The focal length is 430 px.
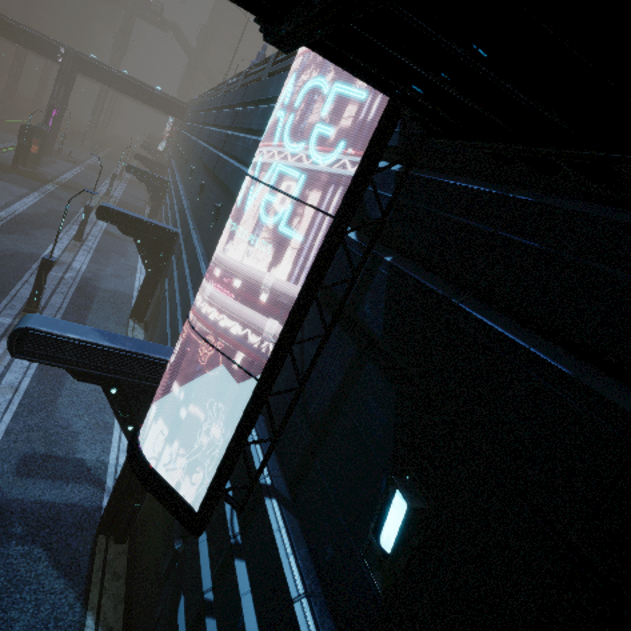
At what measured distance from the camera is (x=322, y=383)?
5.31 meters

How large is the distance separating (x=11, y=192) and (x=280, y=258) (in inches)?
1251

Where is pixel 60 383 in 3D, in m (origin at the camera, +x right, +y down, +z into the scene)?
(-8.61, 2.24, 14.40)

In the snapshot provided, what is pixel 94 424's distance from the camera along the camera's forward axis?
13472 millimetres

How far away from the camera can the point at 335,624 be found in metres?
4.21

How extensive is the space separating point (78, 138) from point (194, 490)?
265ft

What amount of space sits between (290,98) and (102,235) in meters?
25.1

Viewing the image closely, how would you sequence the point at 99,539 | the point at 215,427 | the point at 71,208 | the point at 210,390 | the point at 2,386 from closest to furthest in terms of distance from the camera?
the point at 215,427
the point at 210,390
the point at 99,539
the point at 2,386
the point at 71,208

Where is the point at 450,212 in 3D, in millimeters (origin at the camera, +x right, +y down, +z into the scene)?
(1201, -931, 3789)

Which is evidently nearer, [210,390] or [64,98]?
[210,390]

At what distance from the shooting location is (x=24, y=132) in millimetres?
35768

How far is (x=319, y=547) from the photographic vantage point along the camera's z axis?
14.9 ft

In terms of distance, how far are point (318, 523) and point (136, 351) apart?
5607 mm

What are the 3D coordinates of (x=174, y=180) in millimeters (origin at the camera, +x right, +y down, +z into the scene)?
(-10926, -10451, 31615)

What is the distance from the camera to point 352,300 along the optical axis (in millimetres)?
4802

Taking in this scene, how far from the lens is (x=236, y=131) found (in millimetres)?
15579

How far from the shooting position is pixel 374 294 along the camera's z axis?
14.7 feet

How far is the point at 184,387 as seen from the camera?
9371mm

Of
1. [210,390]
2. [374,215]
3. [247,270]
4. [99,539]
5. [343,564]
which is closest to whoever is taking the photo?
[343,564]

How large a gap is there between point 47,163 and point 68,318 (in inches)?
1381

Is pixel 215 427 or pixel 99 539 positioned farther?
pixel 99 539

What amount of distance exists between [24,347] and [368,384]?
690 centimetres
